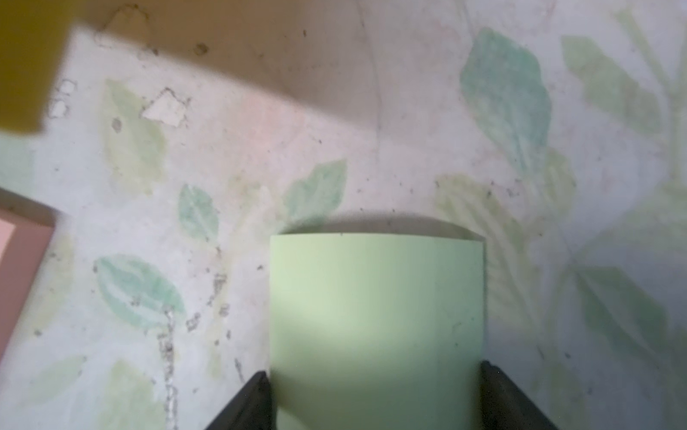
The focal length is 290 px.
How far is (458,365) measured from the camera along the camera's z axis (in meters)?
0.086

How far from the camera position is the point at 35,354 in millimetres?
111

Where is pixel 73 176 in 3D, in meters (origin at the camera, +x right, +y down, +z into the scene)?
(-0.099, -0.013, 0.116)

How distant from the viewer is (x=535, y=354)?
9.1 cm

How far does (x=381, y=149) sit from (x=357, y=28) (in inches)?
1.78

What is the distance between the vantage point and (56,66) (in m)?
0.122

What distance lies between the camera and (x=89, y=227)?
0.372 feet

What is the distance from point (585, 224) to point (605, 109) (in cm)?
4.0

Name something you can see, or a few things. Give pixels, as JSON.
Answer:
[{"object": "green note", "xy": [377, 305]}]

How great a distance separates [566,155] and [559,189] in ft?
0.039

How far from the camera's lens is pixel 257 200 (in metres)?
0.107

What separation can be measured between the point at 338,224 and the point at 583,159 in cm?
9.0

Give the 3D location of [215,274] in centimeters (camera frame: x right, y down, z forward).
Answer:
(-4.5, 1.9, 10.6)

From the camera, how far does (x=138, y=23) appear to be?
0.394 ft

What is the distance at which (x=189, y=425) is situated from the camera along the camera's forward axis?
102mm
